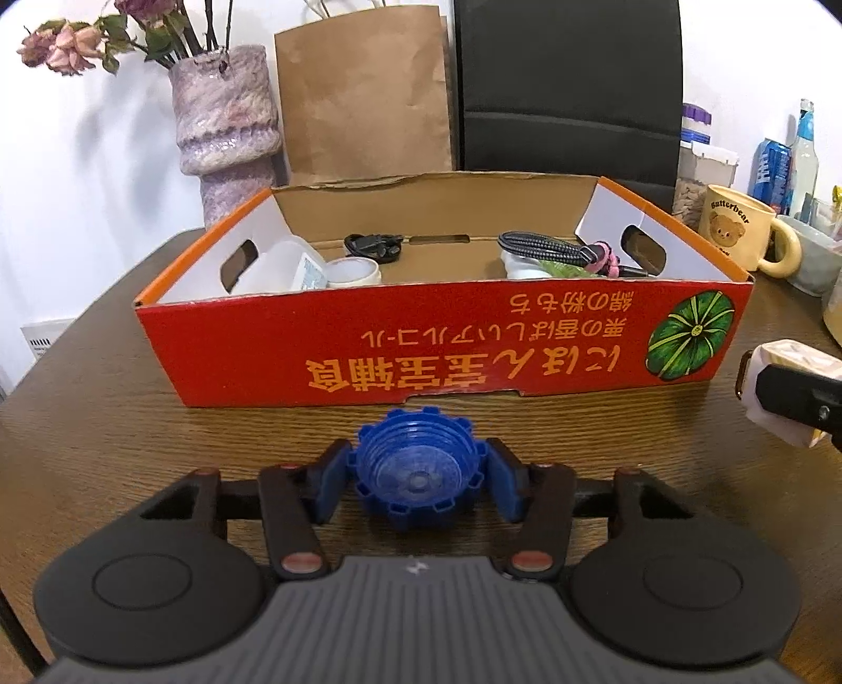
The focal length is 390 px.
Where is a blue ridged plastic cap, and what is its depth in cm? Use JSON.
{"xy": [416, 466], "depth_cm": 14.6}
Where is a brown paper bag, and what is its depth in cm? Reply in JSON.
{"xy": [361, 79], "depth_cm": 36.7}
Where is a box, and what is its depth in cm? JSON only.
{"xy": [445, 324], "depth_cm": 16.7}
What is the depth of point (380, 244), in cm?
34.4
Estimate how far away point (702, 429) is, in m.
0.17
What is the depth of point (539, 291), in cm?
15.7
